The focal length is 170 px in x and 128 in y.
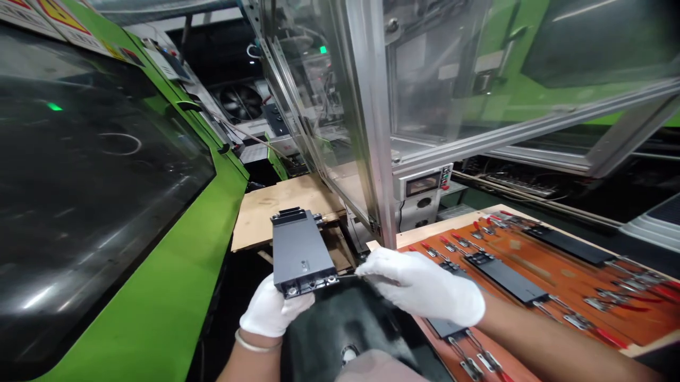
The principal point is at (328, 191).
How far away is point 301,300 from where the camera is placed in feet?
0.809

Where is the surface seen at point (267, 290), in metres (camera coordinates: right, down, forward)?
(-0.084, 0.181, 0.231)

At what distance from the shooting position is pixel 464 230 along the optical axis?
81.7cm

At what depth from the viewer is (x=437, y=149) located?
0.249 metres

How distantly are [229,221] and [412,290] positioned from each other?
33.93 inches

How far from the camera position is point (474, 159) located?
1.744m

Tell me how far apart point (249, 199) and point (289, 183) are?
0.265 metres

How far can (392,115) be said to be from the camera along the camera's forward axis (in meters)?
1.131

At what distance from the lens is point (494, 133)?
25.6 cm

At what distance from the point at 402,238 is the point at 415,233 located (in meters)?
0.083

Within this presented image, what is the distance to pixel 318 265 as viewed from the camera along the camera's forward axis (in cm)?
24.5

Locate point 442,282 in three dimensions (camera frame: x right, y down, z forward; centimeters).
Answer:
(13.0, 13.7, 19.0)

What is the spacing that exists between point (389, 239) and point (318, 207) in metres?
0.421

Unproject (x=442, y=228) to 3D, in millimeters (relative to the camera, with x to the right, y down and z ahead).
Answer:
(575, 248, 850)

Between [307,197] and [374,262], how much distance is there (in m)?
0.657

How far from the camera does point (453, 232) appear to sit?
80.7cm

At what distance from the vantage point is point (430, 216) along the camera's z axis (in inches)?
50.12
